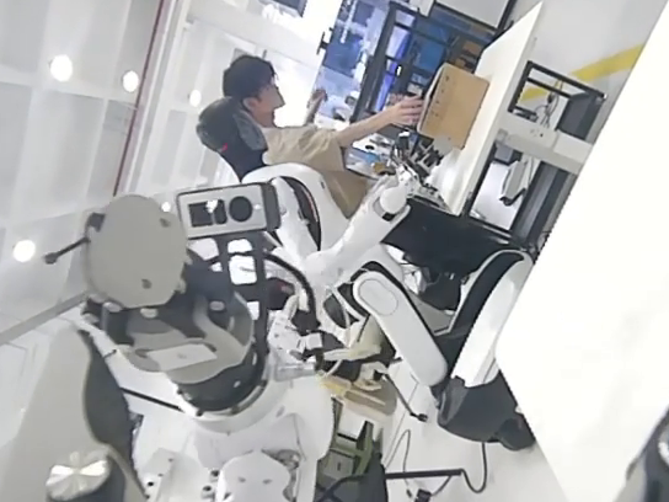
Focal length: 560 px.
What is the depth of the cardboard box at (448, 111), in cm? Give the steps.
Physical size ≈ 22.2 cm
Opposite edges: (437, 139), (465, 71)
Size in pixels = √((465 - 437)² + (139 - 71)²) = 74 px
Depth = focal length · physical size / size in pixels = 560 · 22.2 / 74 = 168.0 cm
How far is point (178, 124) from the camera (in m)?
5.16
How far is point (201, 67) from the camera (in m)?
5.05
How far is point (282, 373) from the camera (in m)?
0.39
